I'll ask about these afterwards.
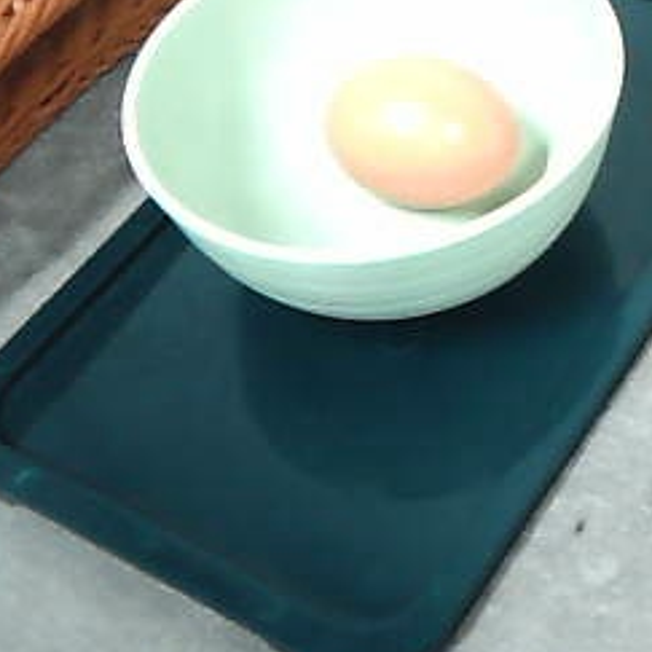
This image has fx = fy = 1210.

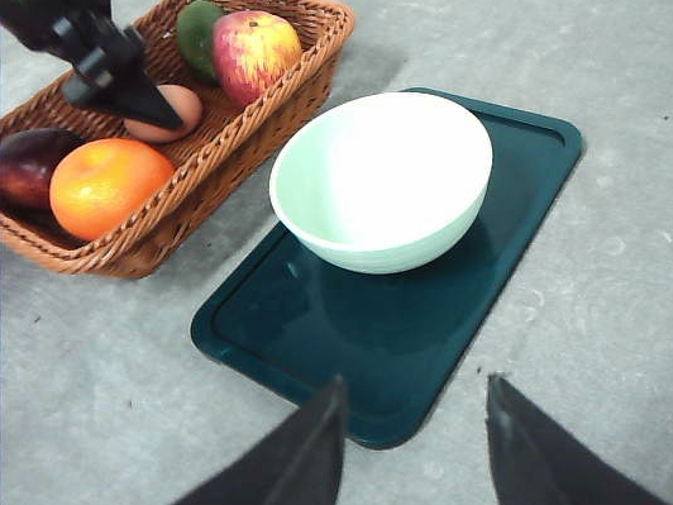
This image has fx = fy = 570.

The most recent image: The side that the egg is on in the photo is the left.
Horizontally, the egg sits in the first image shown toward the right.
